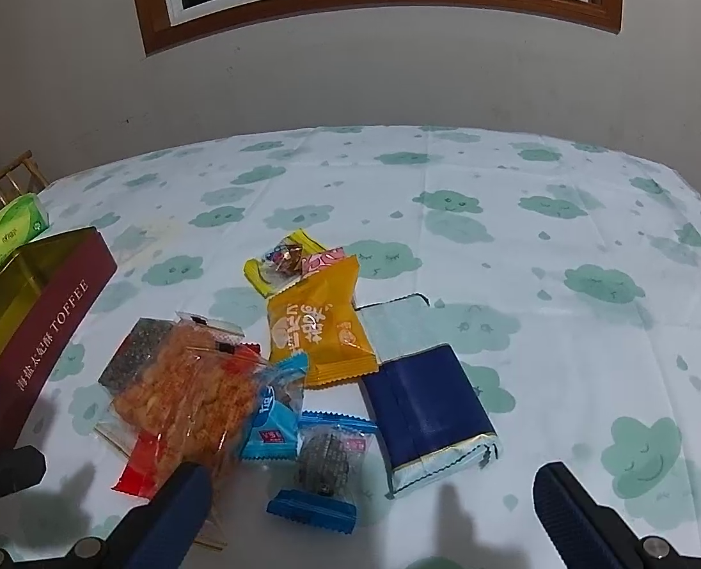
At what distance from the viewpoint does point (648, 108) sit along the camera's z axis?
909 millimetres

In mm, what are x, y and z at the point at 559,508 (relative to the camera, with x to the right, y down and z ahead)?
(53, 54, 77)

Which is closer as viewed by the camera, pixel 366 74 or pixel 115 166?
pixel 115 166

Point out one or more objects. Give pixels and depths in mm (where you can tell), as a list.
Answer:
- navy pack [423, 407]: 188 mm
- wooden chair [5, 181]
- yellow pack [318, 321]: 220 mm

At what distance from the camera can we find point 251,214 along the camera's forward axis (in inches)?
15.58

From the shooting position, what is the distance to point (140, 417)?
18.4 centimetres

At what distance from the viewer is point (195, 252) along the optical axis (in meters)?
0.355

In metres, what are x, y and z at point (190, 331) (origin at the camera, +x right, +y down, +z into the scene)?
(-0.097, 0.026, 0.225)

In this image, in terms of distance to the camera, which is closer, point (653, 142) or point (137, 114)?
point (653, 142)

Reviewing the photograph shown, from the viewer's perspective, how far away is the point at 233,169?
1.664ft

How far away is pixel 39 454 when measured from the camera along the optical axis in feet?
0.426

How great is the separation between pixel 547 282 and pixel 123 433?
0.305 m

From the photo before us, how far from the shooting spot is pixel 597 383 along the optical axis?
200 millimetres

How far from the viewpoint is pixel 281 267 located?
29.3cm

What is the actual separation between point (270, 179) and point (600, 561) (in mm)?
471

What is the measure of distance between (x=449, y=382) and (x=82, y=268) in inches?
13.07

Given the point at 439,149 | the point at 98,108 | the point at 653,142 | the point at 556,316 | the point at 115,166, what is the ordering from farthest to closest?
the point at 98,108 → the point at 653,142 → the point at 115,166 → the point at 439,149 → the point at 556,316

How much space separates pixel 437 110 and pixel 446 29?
274 millimetres
